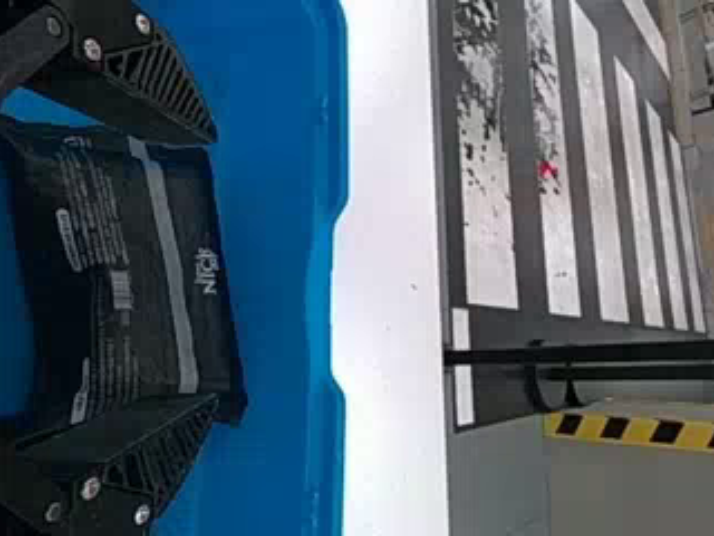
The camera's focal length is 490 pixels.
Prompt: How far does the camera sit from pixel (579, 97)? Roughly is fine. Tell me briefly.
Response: From where the picture was taken, pixel (579, 97) is about 308 cm away.

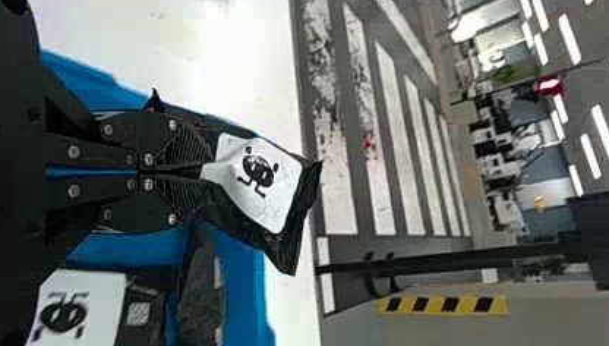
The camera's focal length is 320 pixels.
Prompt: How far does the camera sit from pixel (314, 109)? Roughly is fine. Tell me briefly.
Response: From where the picture was taken, pixel (314, 109) is about 216 cm away.

